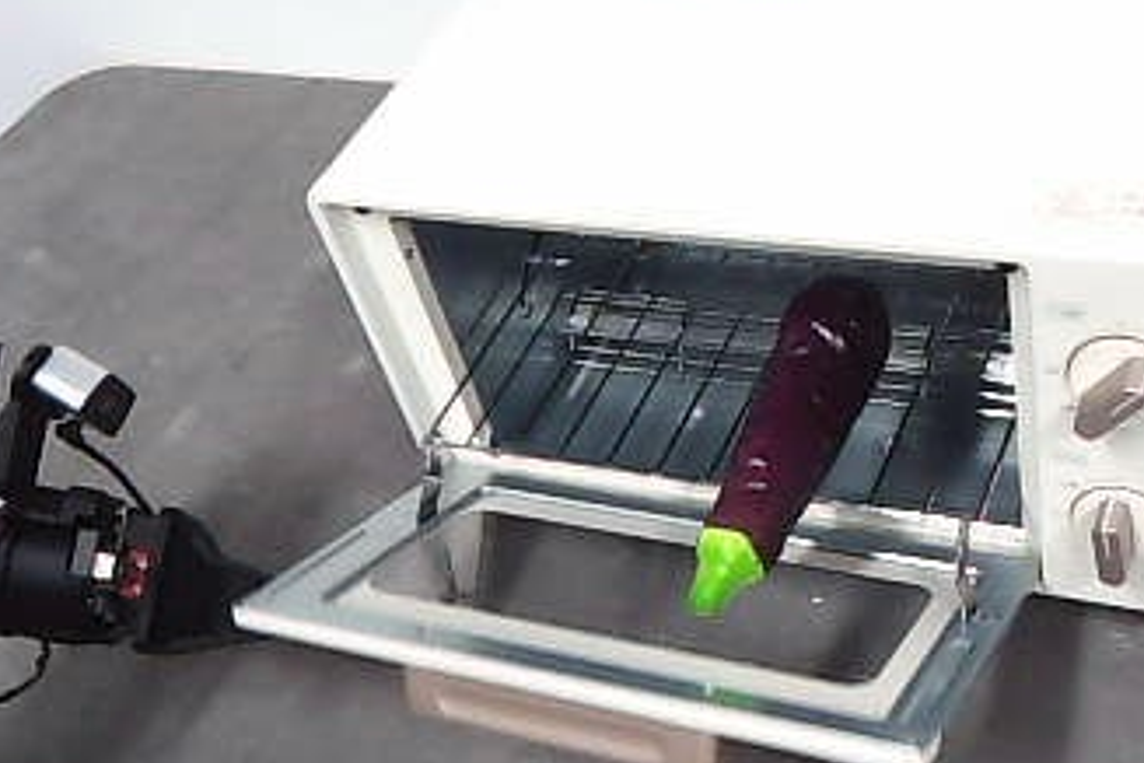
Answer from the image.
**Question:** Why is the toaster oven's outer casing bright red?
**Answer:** The casing isn't red; it's white.

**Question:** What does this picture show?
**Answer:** A purple eggplant with a bright green stem end rests partly inside an open white toaster oven on a grey table.

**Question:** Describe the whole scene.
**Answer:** A white toaster oven sits on a grey tabletop with its glass door folded down. An eggplant lies on the wire rack and sticks out over the open door. Black robotic-looking equipment with cables is visible at the left edge, and control knobs are on the oven's right side.

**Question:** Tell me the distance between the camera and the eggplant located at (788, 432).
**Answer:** 23.9 inches

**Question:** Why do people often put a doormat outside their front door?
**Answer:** So people can wipe dirt and water off their shoes before coming inside.

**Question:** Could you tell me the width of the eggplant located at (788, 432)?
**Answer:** 1.5 inches

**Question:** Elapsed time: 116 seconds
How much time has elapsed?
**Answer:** 116 seconds

